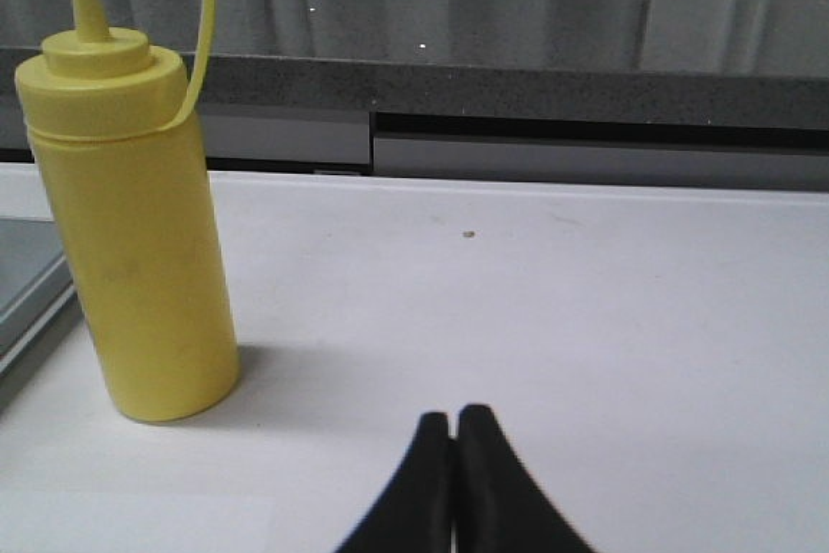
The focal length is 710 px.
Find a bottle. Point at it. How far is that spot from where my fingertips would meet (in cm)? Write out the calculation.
Where the fingertips would meet: at (473, 463), depth ≈ 11.7 cm
Bottle: at (107, 98), depth ≈ 25.4 cm
Forward = object depth - fingertip depth = 25.4 - 11.7 = 13.7 cm
Right of the fingertips ≈ -12.7 cm
Down from the fingertips ≈ -9.3 cm
Distance = sqrt(forward^2 + right^2 + down^2) = sqrt(13.7^2 + (-12.7)^2 + (-9.3)^2) = 20.9 cm
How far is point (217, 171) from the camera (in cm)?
57.8
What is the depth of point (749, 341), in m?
0.403
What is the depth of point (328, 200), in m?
0.540
